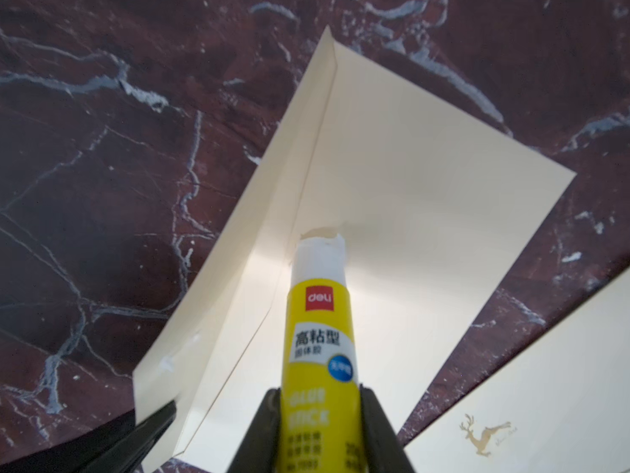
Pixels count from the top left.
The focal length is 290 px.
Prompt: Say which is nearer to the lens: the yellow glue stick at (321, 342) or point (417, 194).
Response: yellow glue stick at (321, 342)

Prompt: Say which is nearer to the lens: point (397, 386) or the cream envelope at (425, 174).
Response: cream envelope at (425, 174)

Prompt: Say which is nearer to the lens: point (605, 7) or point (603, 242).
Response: point (605, 7)

